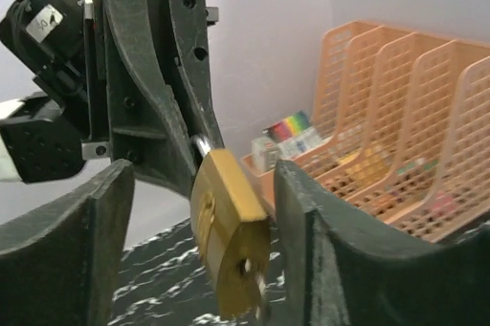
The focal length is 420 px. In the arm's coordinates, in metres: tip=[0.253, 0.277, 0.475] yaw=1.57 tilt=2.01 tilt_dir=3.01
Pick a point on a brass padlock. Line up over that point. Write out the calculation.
Brass padlock: at (230, 215)
Going straight down, the gripper lands at: (205, 179)
Gap right in the picture ≈ 0.007 m
Gap up in the picture ≈ -0.019 m
Picture right, in the arm's axes = (cos(yaw), sin(yaw)) = (cos(1.57), sin(1.57)) = (0.001, 1.000)
Picture up, in the arm's axes = (-sin(yaw), cos(yaw)) = (-1.000, 0.001)
Move = gap right × picture right + gap up × picture up = 0.007 × (0.001, 1.000) + (-0.019) × (-1.000, 0.001) = (0.019, 0.007) m
Target = tip + move = (0.253, 0.277) + (0.019, 0.007) = (0.272, 0.284) m
Length of the move = √(0.019² + 0.007²) = 0.02025 m
Lined up before moving (within 0.02 m)? 0.02025 ≥ 0.02, so no
